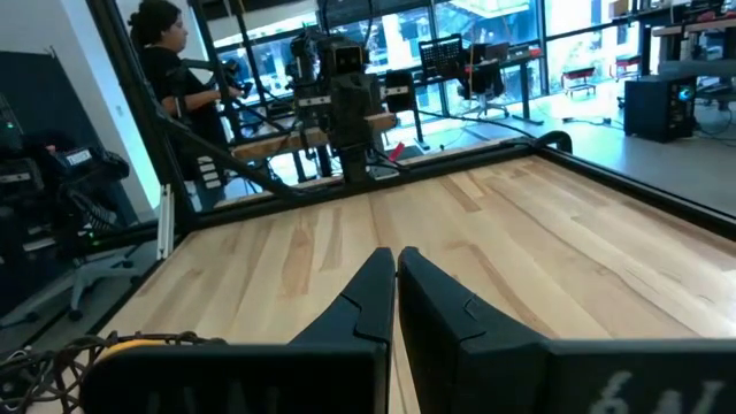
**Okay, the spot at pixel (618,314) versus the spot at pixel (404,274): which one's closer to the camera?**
Looks like the spot at pixel (404,274).

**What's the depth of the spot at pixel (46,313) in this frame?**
It's about 2.56 metres away.

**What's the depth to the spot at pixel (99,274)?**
2.83 metres from the camera.

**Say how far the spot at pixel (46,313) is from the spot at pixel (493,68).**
My estimate is 4.74 metres.

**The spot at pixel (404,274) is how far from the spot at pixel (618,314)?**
Straight line: 0.32 metres.

